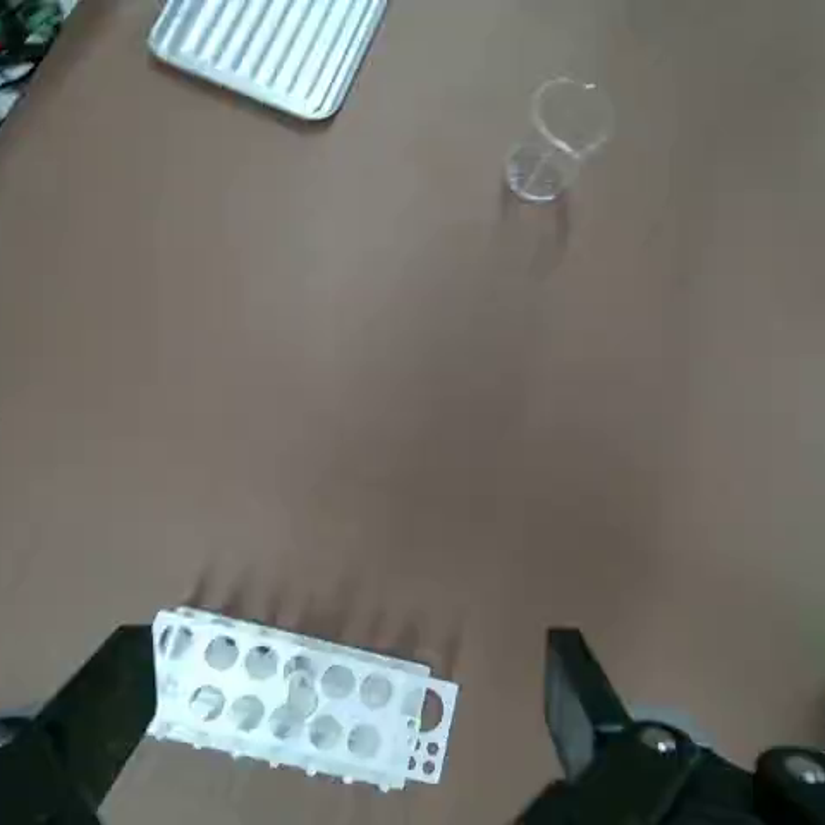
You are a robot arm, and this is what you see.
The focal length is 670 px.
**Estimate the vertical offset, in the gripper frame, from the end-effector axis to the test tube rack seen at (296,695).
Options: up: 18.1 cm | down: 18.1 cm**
down: 18.1 cm

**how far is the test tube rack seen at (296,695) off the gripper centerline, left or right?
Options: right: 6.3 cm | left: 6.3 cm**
left: 6.3 cm

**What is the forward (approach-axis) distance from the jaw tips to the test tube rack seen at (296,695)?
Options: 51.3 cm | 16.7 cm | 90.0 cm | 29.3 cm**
29.3 cm

